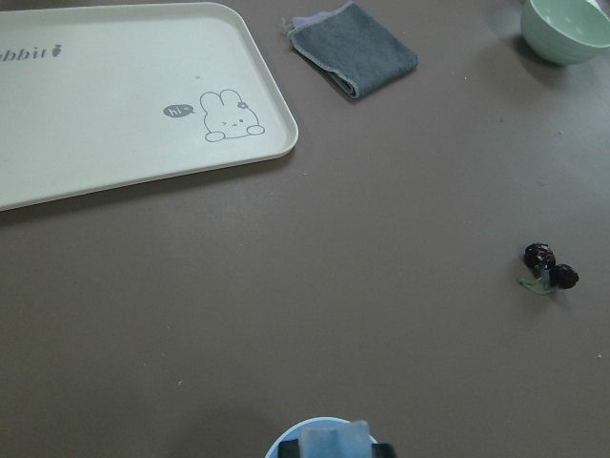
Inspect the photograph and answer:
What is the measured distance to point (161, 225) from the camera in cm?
36.4

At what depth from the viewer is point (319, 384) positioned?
0.331 m

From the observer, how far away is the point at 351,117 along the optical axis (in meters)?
0.480

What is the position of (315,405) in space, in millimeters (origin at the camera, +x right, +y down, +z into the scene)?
(8, 126, 323)

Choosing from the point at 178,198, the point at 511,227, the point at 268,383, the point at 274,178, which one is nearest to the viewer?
the point at 268,383

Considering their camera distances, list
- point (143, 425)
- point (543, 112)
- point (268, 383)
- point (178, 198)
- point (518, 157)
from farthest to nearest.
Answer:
point (543, 112) → point (518, 157) → point (178, 198) → point (268, 383) → point (143, 425)

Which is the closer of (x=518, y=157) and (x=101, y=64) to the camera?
(x=101, y=64)

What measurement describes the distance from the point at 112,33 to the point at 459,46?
436 millimetres

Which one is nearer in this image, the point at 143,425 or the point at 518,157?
the point at 143,425

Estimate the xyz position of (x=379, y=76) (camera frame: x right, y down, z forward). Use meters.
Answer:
(0.086, -0.178, 0.510)

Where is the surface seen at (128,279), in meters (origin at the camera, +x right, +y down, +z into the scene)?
(-0.134, 0.036, 0.336)

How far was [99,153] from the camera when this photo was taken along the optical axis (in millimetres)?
381

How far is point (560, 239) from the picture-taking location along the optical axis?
0.467 meters

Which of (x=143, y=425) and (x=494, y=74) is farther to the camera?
(x=494, y=74)

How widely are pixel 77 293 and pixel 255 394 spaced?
148mm

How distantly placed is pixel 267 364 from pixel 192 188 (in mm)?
165

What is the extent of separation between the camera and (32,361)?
11.55 inches

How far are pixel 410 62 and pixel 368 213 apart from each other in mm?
233

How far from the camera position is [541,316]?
41.2 centimetres

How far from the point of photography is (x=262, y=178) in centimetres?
41.2

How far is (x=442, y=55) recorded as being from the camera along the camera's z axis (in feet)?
1.903

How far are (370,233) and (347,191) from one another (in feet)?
0.159

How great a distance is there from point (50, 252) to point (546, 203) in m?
0.485
